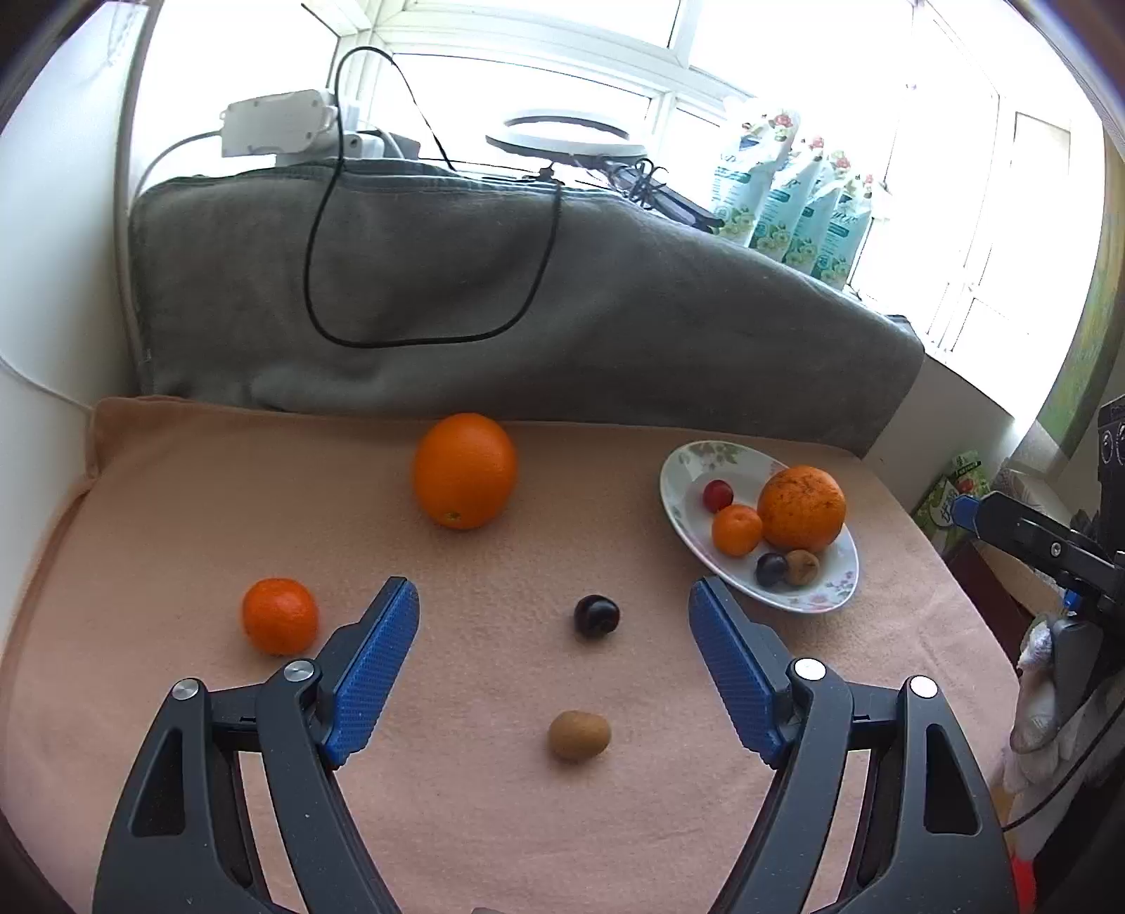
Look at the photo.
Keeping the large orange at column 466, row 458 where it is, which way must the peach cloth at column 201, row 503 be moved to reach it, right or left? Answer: Right.
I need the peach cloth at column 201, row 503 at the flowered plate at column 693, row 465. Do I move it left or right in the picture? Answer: Right.
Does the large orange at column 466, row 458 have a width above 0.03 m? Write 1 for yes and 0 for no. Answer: 1
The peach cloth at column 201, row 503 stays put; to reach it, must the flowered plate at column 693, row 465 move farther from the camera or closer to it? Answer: Closer.
